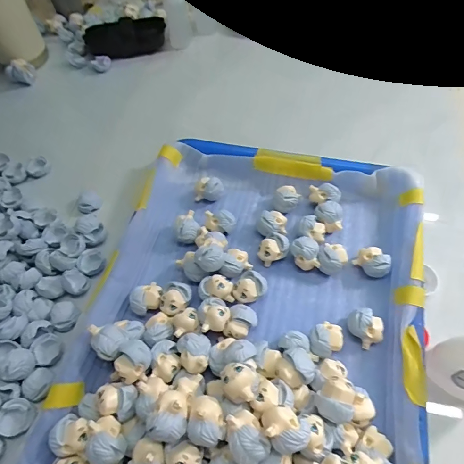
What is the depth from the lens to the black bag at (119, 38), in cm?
49.0
